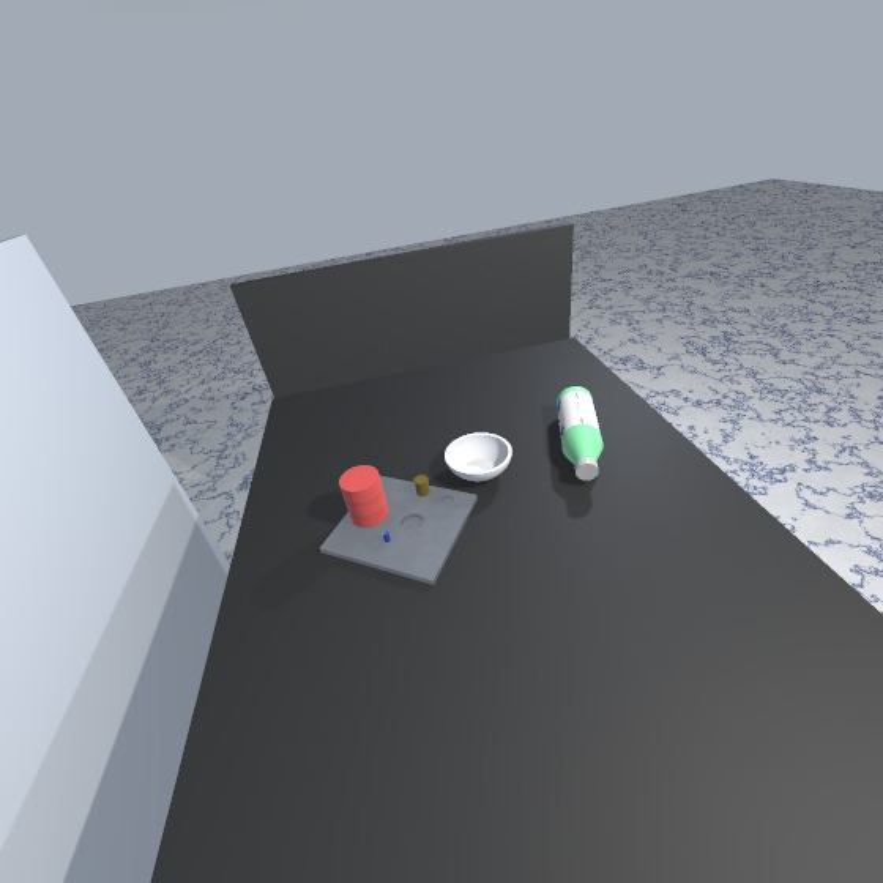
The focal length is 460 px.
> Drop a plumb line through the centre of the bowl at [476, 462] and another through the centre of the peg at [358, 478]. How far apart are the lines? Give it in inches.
7.0 inches
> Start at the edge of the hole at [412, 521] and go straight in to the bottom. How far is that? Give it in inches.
0.3 inches
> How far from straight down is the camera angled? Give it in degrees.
54°
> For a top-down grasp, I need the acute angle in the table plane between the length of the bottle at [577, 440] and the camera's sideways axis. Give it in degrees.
82°
